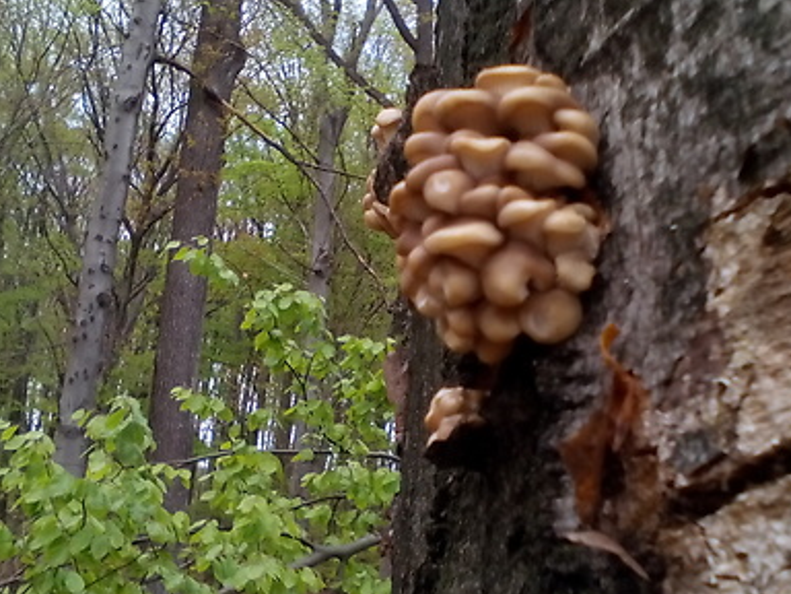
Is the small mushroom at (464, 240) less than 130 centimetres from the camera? yep
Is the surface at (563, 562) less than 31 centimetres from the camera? nope
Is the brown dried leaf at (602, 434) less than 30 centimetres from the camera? nope
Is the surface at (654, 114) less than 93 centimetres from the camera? yep
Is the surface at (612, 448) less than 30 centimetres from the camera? nope
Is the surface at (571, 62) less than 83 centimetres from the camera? yep
